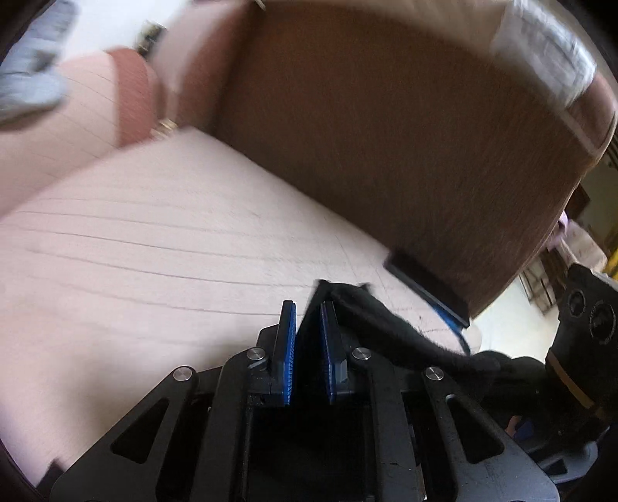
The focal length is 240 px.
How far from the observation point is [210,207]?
0.957 feet

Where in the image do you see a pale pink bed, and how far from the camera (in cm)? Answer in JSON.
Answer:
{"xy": [154, 251], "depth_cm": 21.8}

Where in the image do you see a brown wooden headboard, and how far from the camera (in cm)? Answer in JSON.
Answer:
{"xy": [367, 135], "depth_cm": 31.8}

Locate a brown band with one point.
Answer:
(131, 97)

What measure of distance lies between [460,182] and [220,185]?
35.0cm

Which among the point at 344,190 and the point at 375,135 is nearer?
the point at 375,135

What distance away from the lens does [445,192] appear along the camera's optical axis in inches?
11.41

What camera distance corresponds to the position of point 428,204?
0.312m

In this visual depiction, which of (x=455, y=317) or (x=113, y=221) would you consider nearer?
(x=113, y=221)

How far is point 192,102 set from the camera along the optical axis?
39.4cm

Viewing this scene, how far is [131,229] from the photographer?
22.3 cm

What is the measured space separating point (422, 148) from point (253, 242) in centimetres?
26.3

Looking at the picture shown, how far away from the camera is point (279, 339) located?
3.53 inches

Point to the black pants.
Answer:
(390, 328)

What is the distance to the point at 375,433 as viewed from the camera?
0.150ft

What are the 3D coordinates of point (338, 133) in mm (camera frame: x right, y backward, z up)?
(51, -339, 187)

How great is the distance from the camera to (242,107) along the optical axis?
1.359ft

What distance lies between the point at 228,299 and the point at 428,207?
29.6 cm

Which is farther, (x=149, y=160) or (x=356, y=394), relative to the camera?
(x=149, y=160)

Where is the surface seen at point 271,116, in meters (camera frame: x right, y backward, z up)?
(-0.065, -0.388, 0.251)

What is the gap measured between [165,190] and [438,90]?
0.405 meters
